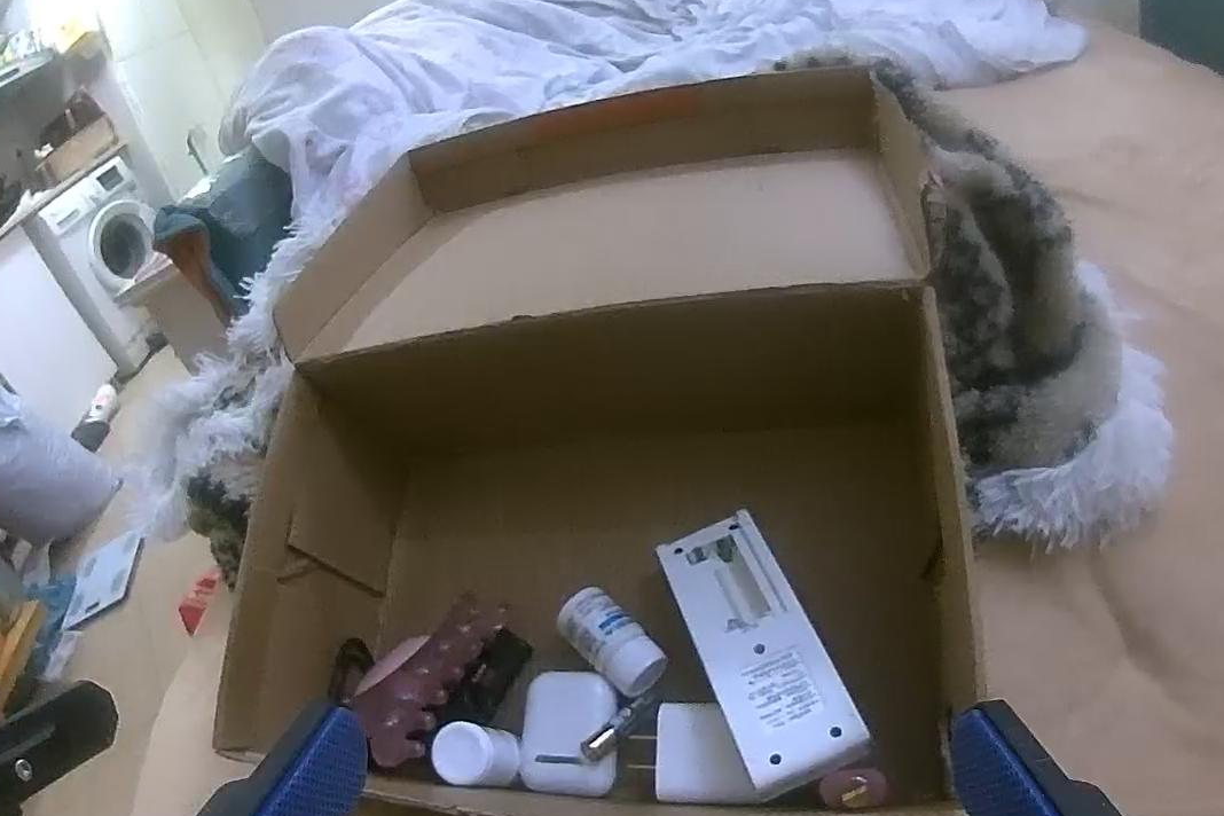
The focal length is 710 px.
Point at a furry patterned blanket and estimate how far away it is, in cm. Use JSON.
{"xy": [1026, 310], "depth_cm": 33.9}
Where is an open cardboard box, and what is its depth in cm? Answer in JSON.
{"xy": [940, 446], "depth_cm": 22.7}
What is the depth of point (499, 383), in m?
0.309
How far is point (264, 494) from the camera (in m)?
0.276
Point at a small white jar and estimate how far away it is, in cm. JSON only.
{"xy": [473, 753], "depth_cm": 26.6}
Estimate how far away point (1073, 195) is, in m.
0.551
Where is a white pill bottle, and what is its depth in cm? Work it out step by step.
Location: (610, 635)
Edges: (569, 598), (654, 683)
Size in pixels = √((654 - 569)² + (683 - 598)²) = 120 px
Physical size ≈ 5.2 cm
Distance from the camera = focal length × physical size / size in pixels = 710 × 5.2 / 120 = 30.8 cm
